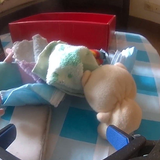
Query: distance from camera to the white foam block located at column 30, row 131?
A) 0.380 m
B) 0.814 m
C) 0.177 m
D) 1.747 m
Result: C) 0.177 m
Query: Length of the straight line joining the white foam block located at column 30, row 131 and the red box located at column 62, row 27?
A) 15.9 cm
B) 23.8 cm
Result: B) 23.8 cm
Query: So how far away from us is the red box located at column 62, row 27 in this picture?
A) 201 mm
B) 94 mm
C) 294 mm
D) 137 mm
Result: C) 294 mm
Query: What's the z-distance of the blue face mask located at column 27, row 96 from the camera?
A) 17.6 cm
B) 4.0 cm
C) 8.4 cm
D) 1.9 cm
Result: A) 17.6 cm
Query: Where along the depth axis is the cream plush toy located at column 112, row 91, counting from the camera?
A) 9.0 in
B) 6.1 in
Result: B) 6.1 in
